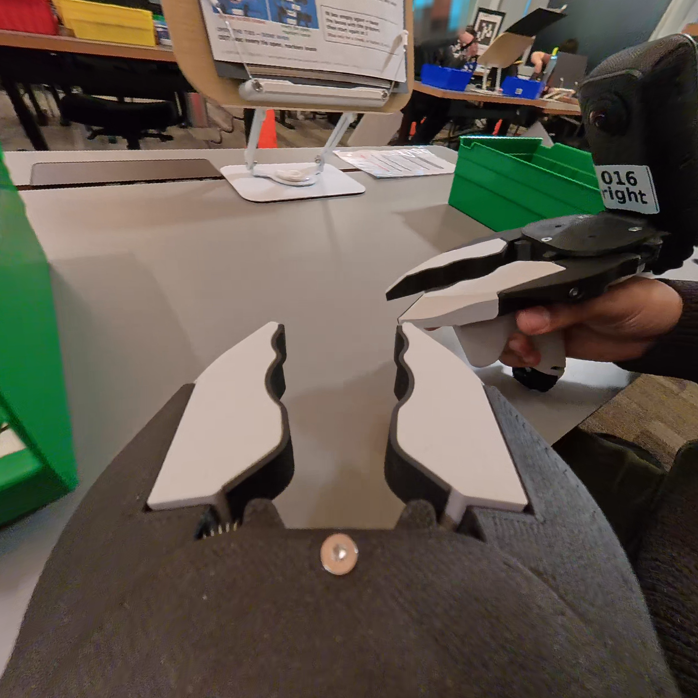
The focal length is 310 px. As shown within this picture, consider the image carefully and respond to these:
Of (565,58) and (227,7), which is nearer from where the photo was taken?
(227,7)

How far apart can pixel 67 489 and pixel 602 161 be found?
33.3 cm

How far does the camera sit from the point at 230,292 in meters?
0.303

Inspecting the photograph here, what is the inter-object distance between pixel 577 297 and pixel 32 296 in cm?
31.8

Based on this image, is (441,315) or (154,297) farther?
(154,297)

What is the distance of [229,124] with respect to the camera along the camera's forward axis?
368.7 cm

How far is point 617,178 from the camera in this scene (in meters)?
0.180

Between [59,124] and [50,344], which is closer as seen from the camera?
[50,344]

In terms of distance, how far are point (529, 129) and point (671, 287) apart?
3.506 meters

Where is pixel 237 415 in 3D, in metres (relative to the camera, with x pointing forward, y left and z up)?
(0.080, 0.029, -0.017)

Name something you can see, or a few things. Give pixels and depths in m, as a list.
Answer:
- bare grey counter (216, 264): 0.334 m
- green bin (14, 335): 0.137 m
- white-based document stand (295, 181): 0.522 m

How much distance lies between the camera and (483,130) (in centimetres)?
286.9

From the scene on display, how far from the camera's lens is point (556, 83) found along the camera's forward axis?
3.121 metres

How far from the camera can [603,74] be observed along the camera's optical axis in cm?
15.1

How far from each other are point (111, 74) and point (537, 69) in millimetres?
3548

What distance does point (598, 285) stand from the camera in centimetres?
16.2

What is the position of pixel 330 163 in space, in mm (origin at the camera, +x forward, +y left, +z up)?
(651, 39, 397)

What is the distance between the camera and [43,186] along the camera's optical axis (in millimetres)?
416
